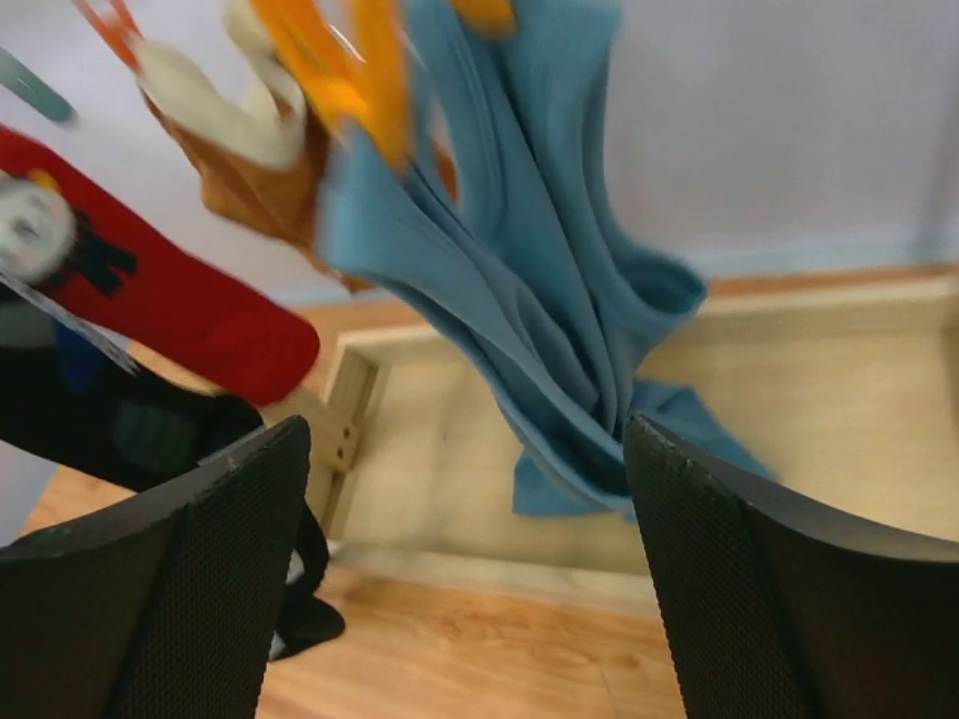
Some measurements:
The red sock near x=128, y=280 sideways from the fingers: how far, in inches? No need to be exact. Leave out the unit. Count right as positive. -8
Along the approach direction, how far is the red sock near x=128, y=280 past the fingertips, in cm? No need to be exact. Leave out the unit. 18
